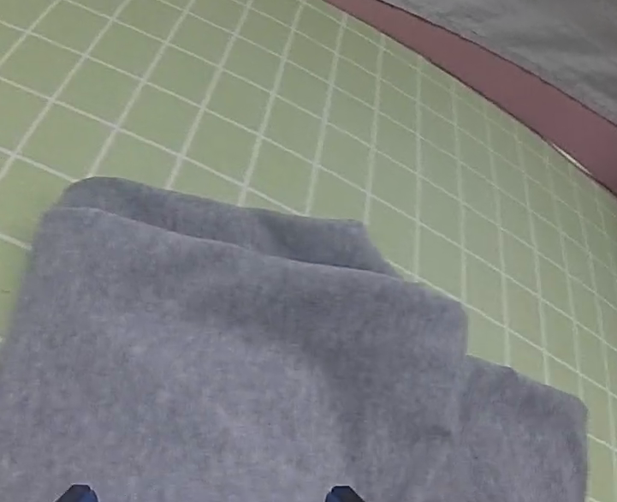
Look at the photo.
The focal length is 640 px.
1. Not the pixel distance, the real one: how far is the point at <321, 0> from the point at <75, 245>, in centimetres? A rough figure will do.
36 centimetres
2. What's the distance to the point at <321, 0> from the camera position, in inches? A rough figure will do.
20 inches
